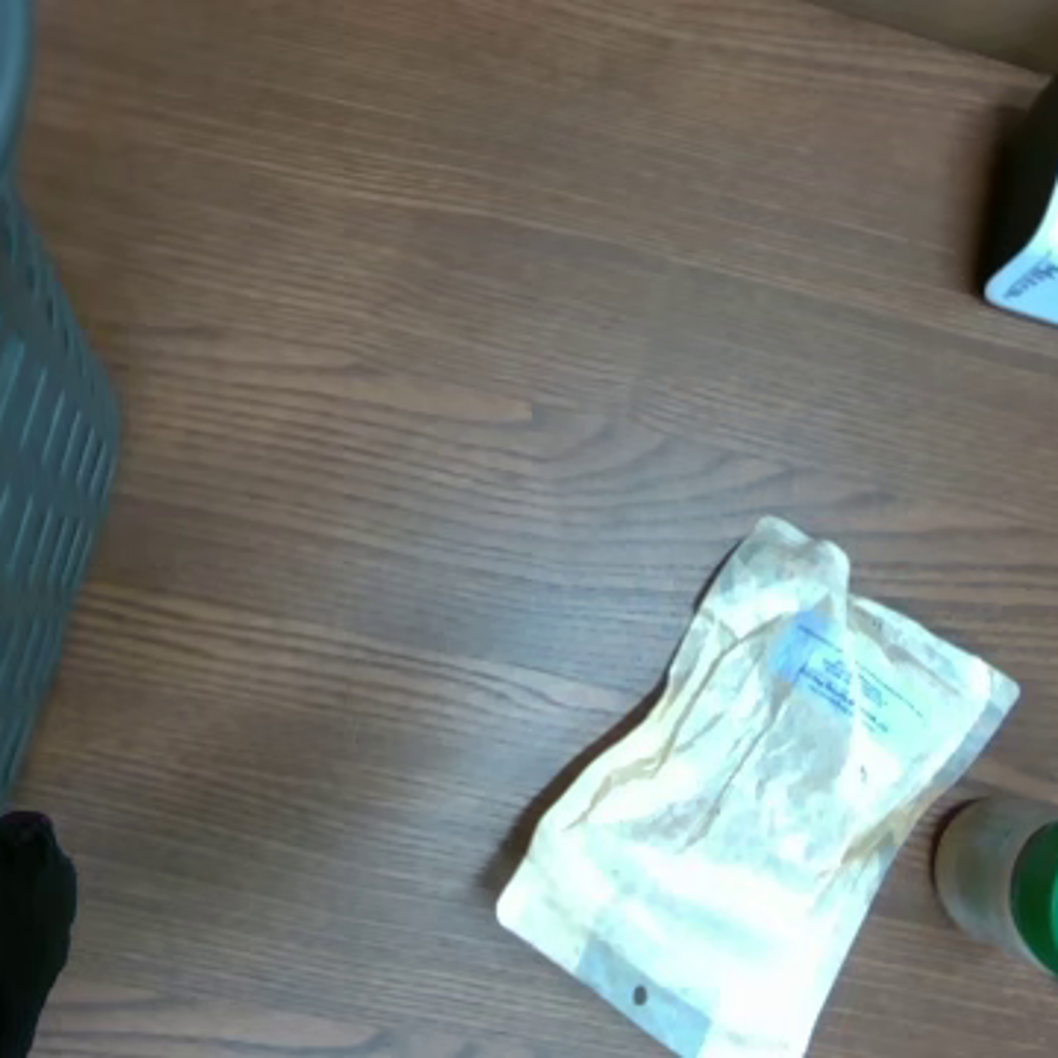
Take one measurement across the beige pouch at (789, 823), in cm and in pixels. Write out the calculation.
Physical span ≈ 12.3 cm
Opposite edges: (645, 720), (877, 886)
Span in pixels = √((877 - 645)² + (886 - 720)²) = 285 px
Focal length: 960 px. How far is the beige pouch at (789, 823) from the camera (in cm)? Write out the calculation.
Distance from the camera = focal length · physical span / span in pixels = 960 · 12.3 / 285 = 41.4 cm
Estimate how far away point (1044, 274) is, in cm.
46.3
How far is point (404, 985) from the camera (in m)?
0.413
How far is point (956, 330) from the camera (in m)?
0.494
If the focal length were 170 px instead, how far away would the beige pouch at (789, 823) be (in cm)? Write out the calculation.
Distance from the camera = focal length · physical span / span in pixels = 170 · 12.3 / 285 = 7.3 cm
